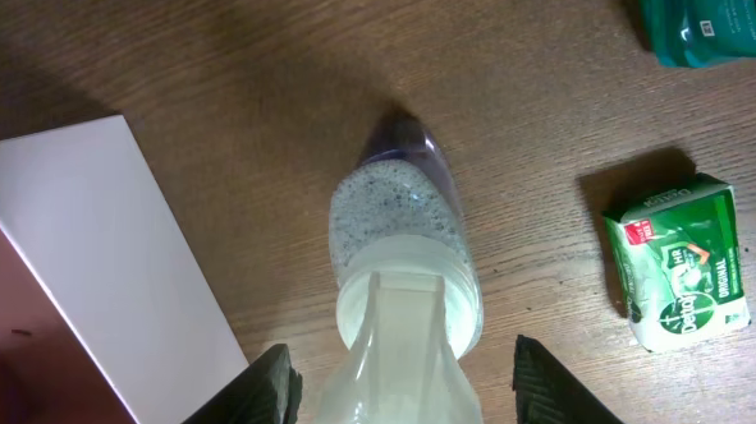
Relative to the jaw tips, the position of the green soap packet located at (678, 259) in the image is higher.
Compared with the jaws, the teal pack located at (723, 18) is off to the right.
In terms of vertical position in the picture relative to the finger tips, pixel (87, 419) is further down.
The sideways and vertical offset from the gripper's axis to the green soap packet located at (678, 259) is 14.5 cm right and 3.4 cm down.
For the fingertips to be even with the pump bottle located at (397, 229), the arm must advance 4.2 cm.
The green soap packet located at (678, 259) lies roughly 18.2 cm from the fingertips.
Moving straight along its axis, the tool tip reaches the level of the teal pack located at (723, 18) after 9.0 cm.
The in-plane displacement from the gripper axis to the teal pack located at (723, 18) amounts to 11.8 cm right and 7.4 cm up.
